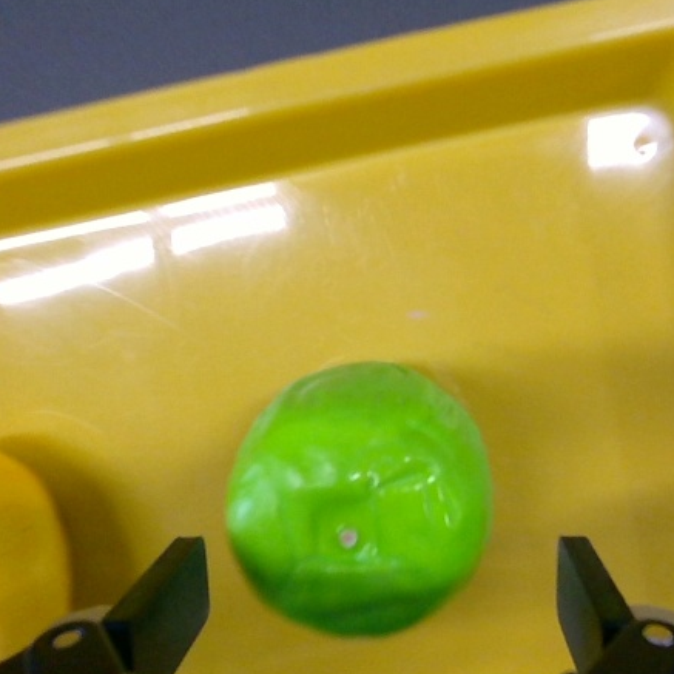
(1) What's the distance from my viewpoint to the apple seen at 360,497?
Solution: Close to 138 mm.
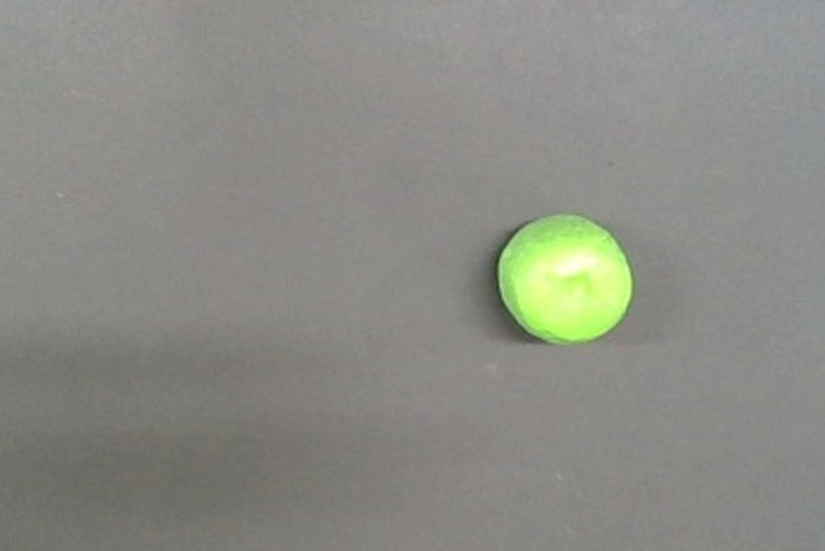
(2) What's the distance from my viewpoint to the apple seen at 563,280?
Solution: Close to 498 mm.
